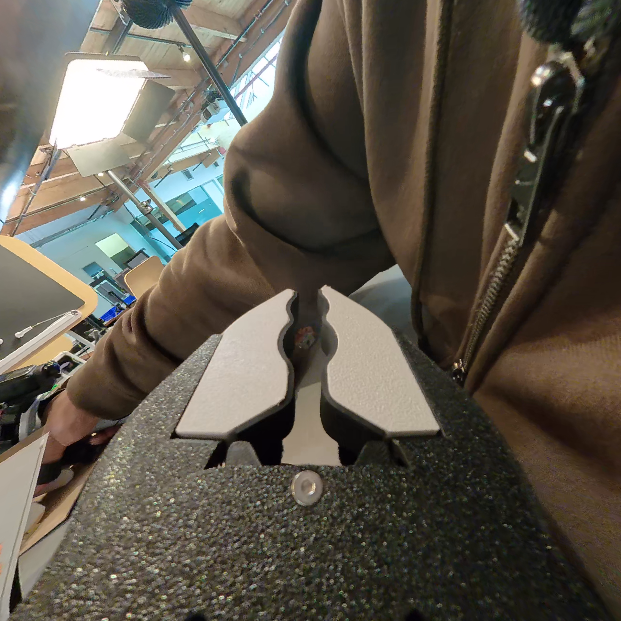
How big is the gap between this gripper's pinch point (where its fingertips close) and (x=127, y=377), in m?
0.26

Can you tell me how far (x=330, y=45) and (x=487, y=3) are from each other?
0.272 ft

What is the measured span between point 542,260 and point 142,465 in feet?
0.40

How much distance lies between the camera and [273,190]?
0.589 feet

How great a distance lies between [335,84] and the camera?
138 mm

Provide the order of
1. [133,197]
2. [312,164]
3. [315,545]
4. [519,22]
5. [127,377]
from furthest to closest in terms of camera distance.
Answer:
[133,197]
[127,377]
[312,164]
[519,22]
[315,545]

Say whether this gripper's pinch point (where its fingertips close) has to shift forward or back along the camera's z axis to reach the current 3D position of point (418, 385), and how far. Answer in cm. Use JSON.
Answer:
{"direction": "back", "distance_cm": 6.9}

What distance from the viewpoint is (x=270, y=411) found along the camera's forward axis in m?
0.07

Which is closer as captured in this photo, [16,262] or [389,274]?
[389,274]

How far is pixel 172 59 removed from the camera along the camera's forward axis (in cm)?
453.4

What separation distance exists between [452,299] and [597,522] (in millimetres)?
88

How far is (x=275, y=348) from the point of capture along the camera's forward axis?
89mm

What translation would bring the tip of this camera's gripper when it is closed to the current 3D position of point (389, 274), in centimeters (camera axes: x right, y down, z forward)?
(9.7, -3.5, 17.2)

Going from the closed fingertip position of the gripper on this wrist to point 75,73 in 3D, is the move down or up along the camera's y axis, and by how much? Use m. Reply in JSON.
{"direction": "up", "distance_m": 0.503}

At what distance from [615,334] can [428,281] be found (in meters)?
0.07

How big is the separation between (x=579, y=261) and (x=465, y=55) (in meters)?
0.07

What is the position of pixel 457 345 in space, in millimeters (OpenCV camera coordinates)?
(82, 20, 145)

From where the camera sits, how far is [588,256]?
7.3 centimetres

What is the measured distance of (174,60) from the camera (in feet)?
15.09

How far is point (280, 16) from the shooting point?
4586 millimetres

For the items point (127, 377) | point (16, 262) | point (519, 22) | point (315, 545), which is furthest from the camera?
point (16, 262)

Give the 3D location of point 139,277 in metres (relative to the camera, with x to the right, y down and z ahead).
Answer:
(-1.281, -0.243, 1.949)

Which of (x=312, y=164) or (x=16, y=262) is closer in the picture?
(x=312, y=164)

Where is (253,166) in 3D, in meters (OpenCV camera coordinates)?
(-0.039, -0.099, 0.179)

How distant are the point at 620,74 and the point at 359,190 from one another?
131 mm

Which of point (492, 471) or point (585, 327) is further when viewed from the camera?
point (585, 327)

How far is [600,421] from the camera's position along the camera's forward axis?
7.6 centimetres
